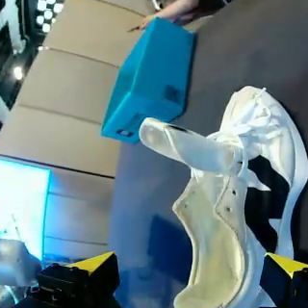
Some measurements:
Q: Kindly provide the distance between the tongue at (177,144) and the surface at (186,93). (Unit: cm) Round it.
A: The distance separating the tongue at (177,144) and the surface at (186,93) is roughly 40 centimetres.
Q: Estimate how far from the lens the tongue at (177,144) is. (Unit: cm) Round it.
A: Measured from the camera, the tongue at (177,144) is 14 centimetres away.
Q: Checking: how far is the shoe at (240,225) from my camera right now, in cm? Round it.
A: The shoe at (240,225) lies at roughly 15 centimetres from the camera.
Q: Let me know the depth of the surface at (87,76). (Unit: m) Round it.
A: Measured from the camera, the surface at (87,76) is 2.29 metres away.
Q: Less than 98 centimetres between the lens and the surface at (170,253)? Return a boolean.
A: True
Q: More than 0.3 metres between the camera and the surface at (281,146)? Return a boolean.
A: False
